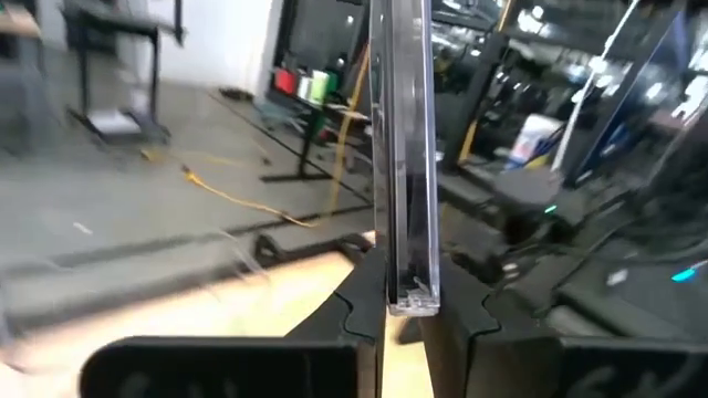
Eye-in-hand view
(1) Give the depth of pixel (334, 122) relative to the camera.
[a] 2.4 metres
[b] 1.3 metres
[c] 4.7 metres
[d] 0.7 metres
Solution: [a] 2.4 metres
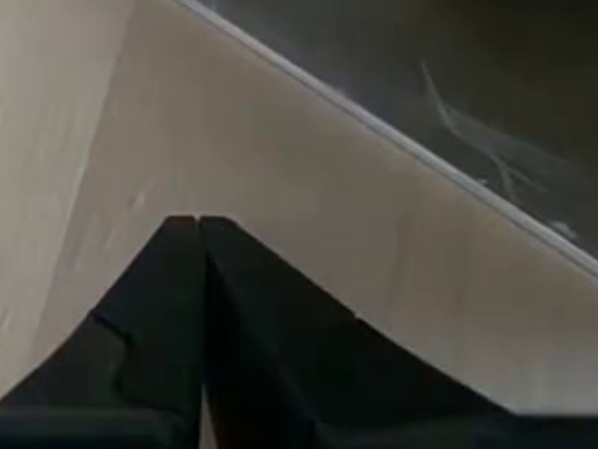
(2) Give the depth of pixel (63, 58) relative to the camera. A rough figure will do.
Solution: 0.1 metres.
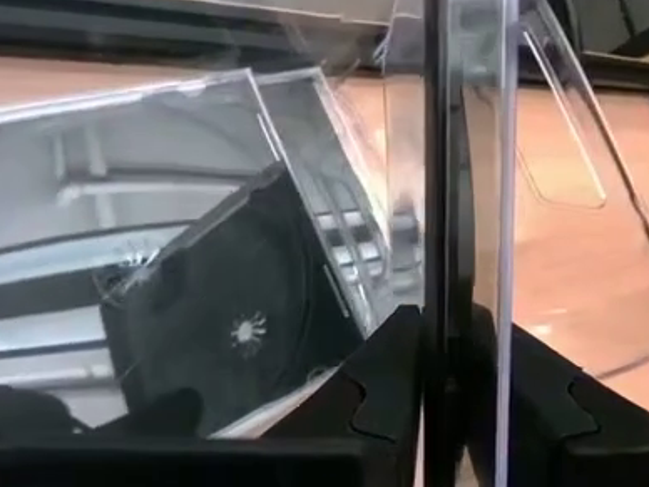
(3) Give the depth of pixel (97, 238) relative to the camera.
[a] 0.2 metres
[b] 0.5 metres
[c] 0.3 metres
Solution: [a] 0.2 metres
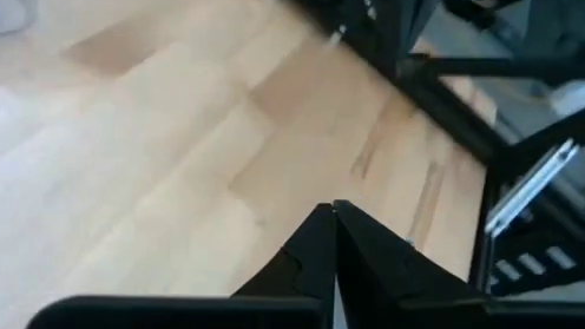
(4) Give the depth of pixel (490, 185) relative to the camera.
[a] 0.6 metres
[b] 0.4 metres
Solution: [a] 0.6 metres
